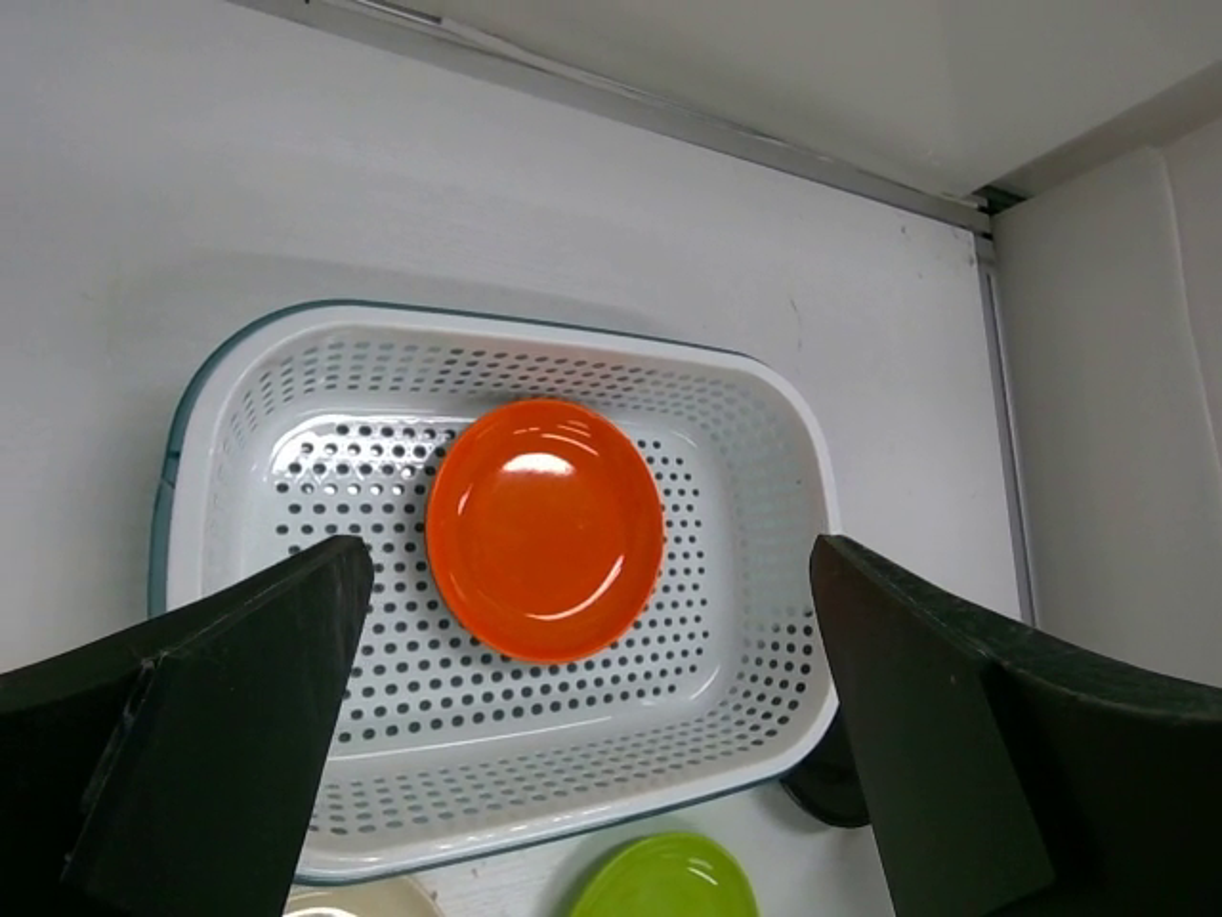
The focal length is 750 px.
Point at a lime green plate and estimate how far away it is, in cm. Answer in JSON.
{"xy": [673, 874], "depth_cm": 46.1}
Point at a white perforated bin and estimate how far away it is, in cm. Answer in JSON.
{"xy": [316, 425], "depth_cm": 39.5}
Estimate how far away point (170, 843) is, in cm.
8.6
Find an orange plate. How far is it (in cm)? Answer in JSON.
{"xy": [545, 511], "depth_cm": 43.9}
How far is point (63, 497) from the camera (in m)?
0.339
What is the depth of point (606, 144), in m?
0.526
